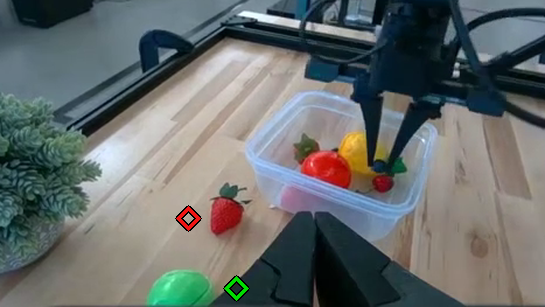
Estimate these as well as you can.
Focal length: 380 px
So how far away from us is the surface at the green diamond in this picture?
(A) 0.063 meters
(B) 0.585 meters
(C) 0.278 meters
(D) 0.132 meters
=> (A) 0.063 meters
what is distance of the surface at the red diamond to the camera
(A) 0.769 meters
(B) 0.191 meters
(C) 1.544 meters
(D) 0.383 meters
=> (D) 0.383 meters
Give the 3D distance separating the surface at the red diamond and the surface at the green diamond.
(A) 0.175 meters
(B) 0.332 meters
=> (B) 0.332 meters
